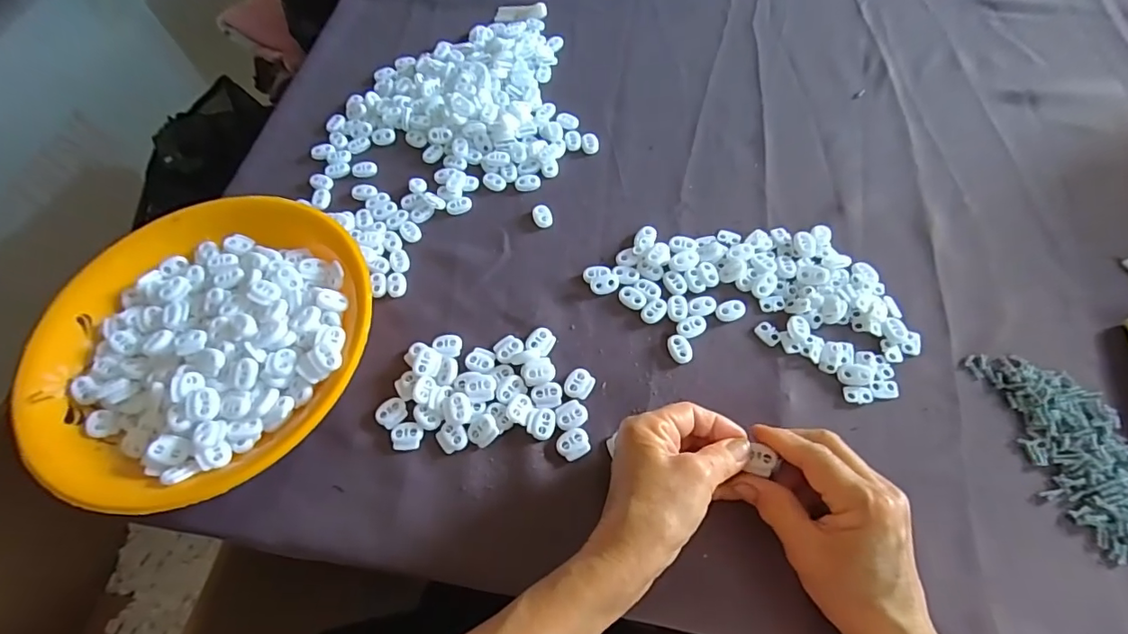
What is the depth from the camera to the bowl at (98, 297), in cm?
38.5
